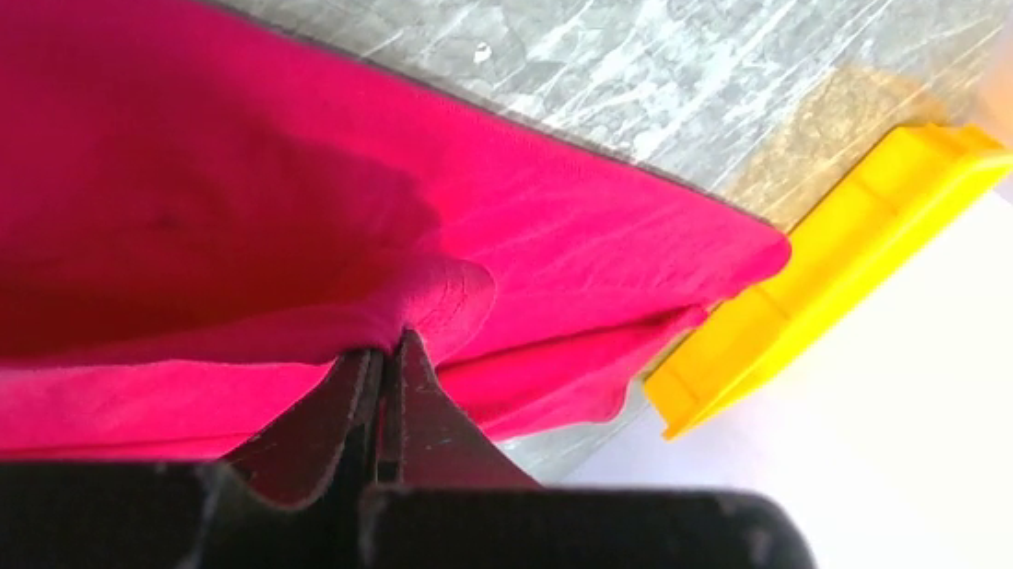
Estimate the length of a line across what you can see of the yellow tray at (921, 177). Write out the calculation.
Physical span ≈ 37.0 cm
Opposite edges: (656, 407), (977, 127)
Apparent span = sqrt((977 - 656)^2 + (407 - 127)^2) = 426 px
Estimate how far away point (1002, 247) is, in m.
0.790
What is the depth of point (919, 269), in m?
0.825
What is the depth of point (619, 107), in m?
0.286
